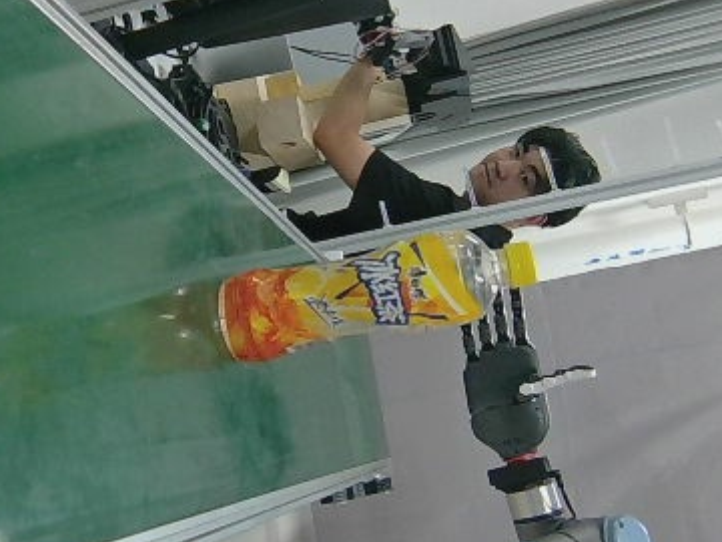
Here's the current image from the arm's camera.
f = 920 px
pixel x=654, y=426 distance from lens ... 1.68 metres.
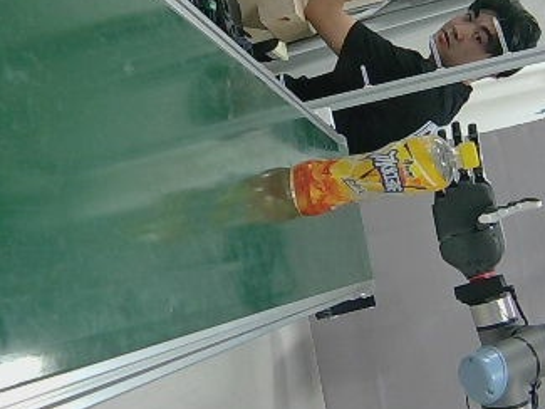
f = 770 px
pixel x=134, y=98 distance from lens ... 0.50 metres.
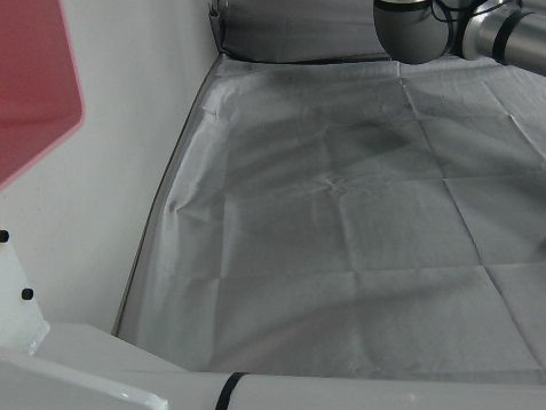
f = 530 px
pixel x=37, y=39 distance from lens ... 0.31 metres.
